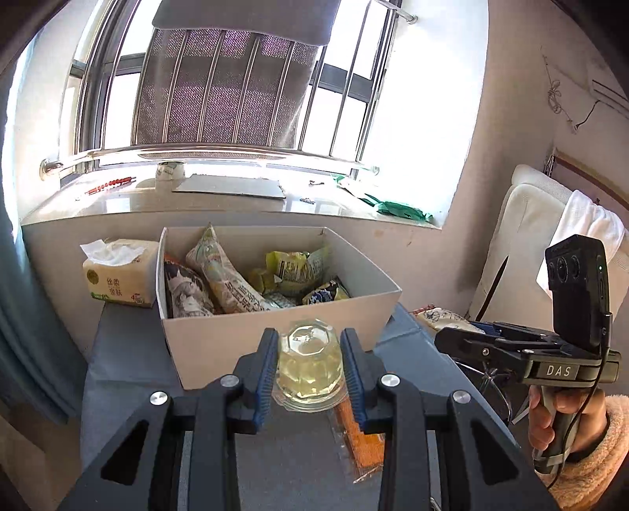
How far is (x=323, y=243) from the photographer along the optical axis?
0.451m

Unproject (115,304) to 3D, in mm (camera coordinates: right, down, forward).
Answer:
(-327, 55, 307)

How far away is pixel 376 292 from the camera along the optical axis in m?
0.346

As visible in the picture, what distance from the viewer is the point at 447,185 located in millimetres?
660

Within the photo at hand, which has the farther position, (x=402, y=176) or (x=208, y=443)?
(x=402, y=176)

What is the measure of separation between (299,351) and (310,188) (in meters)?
0.696

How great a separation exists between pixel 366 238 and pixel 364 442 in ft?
1.565

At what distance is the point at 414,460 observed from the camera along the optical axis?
4.3 cm

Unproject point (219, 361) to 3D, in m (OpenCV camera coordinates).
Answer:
(-0.094, 0.093, 0.226)

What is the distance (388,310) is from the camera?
313mm

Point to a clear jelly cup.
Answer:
(309, 366)

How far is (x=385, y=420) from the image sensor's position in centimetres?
6.6

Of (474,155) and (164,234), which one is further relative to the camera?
(474,155)

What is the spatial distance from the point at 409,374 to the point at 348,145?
934mm

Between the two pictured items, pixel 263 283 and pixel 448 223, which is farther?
pixel 448 223

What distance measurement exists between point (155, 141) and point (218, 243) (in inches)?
25.00

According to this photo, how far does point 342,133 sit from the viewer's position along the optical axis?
2.924 ft

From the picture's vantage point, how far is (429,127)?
680mm
